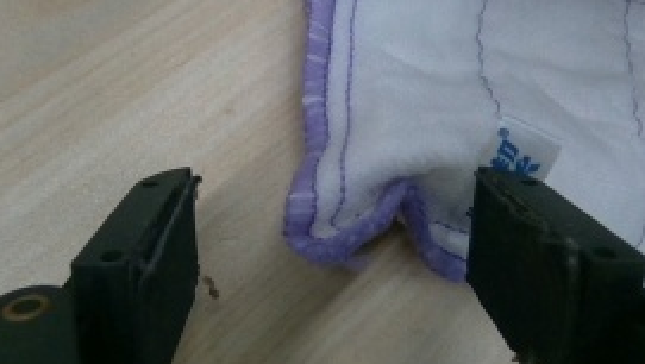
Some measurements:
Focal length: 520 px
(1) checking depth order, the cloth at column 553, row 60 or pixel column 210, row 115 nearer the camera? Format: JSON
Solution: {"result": "pixel column 210, row 115"}
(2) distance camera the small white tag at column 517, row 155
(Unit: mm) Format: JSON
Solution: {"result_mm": 102}
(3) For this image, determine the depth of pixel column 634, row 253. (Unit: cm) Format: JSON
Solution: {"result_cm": 6.8}
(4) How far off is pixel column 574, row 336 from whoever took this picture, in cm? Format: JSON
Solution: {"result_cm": 7.0}
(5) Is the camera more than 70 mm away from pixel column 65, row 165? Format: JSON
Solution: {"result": true}
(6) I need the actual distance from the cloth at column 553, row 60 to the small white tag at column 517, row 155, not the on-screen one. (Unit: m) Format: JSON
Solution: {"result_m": 0.055}
